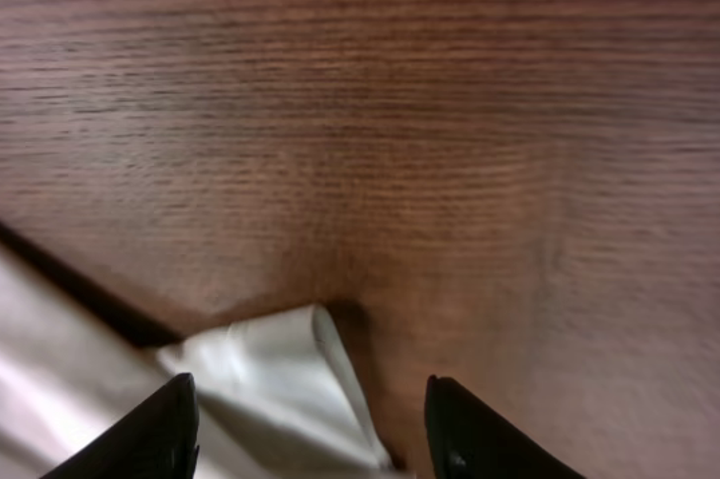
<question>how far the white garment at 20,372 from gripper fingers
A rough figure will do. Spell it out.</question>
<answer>Nine centimetres.</answer>
